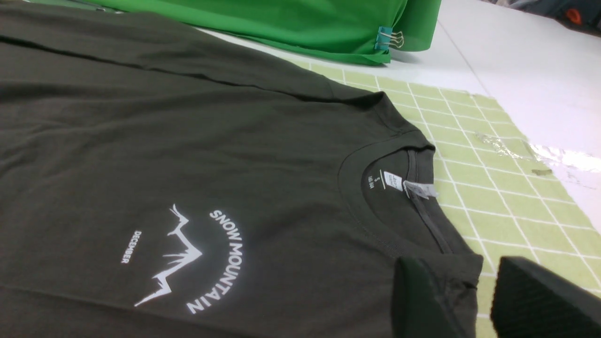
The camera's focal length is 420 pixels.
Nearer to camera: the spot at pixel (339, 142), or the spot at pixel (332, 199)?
The spot at pixel (332, 199).
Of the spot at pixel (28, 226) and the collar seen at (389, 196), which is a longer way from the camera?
The collar seen at (389, 196).
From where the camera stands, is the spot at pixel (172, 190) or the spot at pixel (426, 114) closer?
The spot at pixel (172, 190).
